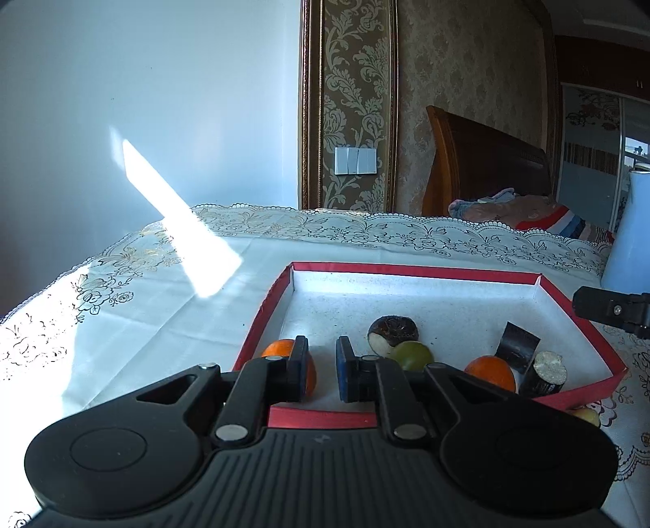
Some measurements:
> What is the distance between the camera and the spot at (447,198)? Use centimetres.
117.2 centimetres
> Judge whether the spot at (184,27) lies more than 40 centimetres away from the camera. True or false?
true
> Range to the spot at (88,241)? Use centimetres.
66.6 centimetres
> Which one's further back, the spot at (529,185) or the spot at (562,260)?
the spot at (529,185)
> Would you say the spot at (548,398) or the spot at (317,10) is farther from the camera?
the spot at (317,10)
> Between the spot at (317,10) and the spot at (548,398), how far is it? Use centimetres.
103.2 centimetres
